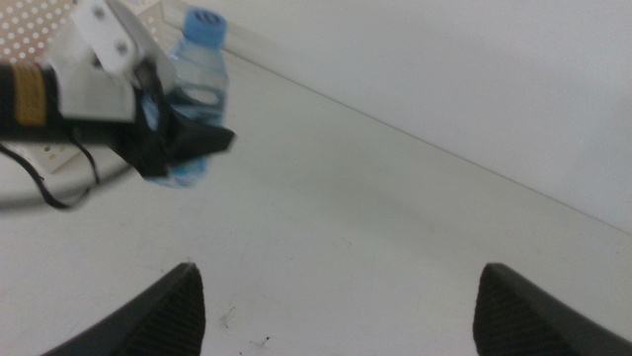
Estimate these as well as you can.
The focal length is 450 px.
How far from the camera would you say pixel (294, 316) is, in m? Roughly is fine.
~0.49 m
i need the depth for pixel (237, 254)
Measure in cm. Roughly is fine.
~54 cm
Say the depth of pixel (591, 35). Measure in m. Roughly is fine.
~0.44 m
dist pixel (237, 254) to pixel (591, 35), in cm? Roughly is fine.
~44 cm
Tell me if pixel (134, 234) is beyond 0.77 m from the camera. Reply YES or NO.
NO
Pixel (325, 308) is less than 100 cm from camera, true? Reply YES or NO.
YES
